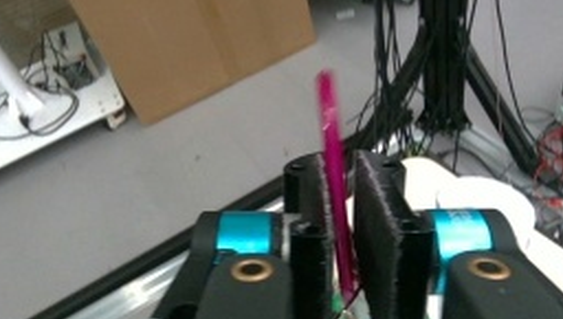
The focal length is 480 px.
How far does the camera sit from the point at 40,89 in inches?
74.20

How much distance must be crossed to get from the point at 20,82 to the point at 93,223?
69.2 cm

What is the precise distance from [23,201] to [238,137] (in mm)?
748

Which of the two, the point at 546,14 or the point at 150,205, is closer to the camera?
the point at 150,205

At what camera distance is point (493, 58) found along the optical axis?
1551 mm

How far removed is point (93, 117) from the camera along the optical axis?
169.4cm

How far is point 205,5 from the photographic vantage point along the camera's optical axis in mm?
1565

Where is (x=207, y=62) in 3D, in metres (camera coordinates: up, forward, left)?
(0.336, 1.682, 0.255)

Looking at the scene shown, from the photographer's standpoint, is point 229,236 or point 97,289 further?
point 97,289

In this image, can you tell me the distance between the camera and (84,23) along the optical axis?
1437 millimetres

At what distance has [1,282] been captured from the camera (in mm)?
1357

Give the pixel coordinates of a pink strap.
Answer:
(330,119)

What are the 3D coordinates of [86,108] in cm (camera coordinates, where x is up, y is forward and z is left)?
(18.1, 173.5, 69.8)

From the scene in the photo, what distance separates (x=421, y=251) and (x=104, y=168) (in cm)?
165.2

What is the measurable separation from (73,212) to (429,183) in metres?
1.304

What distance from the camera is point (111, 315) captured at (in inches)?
47.72

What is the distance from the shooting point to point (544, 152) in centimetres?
119.1

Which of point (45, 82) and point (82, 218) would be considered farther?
point (45, 82)
